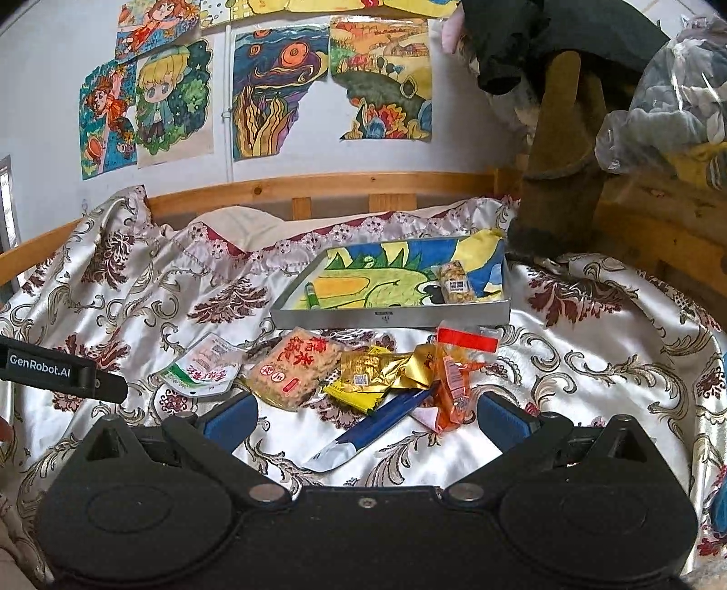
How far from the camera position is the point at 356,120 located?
771 millimetres

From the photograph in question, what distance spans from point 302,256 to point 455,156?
48.6 centimetres

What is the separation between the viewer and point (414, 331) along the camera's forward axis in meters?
0.450

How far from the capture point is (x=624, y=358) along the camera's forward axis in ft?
1.015

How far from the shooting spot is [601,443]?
0.067 meters

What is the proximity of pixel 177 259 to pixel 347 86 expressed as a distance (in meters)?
0.591

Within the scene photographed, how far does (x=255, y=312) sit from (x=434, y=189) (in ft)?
1.728

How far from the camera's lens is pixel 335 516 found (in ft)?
0.166

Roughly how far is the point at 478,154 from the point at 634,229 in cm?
52.9

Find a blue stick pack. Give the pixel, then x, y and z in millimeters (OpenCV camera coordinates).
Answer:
(381, 424), at (12, 102, 302)

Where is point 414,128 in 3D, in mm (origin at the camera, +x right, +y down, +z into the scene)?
(118, -482, 786)

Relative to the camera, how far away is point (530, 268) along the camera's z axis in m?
0.477

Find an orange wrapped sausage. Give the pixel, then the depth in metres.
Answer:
[454,390], 0.308 metres

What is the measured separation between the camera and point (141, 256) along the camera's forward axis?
23.88 inches

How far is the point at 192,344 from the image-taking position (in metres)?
0.444

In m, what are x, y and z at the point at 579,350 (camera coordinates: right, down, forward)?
(0.265, 0.047, 0.368)

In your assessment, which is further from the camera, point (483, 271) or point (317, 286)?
point (317, 286)

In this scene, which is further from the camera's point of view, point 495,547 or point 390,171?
point 390,171

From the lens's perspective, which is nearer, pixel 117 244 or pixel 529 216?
pixel 529 216
